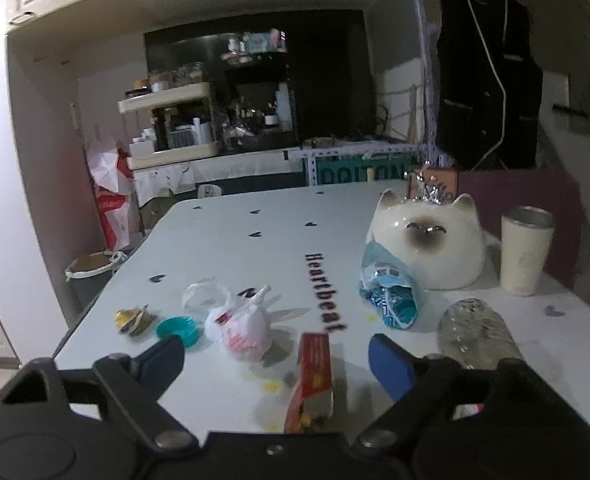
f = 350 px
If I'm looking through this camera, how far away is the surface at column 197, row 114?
113.2 cm.
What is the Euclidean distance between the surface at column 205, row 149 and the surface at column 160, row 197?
23.1 cm.
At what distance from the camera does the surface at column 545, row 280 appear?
41.9 cm.
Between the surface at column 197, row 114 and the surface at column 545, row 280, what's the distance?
111.9 cm.
